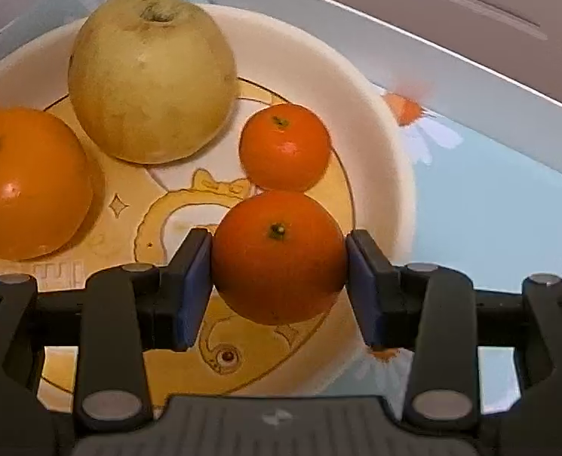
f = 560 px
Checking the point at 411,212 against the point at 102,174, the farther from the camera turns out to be the point at 102,174.
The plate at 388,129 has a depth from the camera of 0.22 m.
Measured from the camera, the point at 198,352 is 0.20 m away.
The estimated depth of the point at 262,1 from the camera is 0.26 m.
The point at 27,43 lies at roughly 0.24 m from the camera.
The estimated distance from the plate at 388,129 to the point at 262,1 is 0.10 m.
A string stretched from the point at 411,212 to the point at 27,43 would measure 0.19 m.
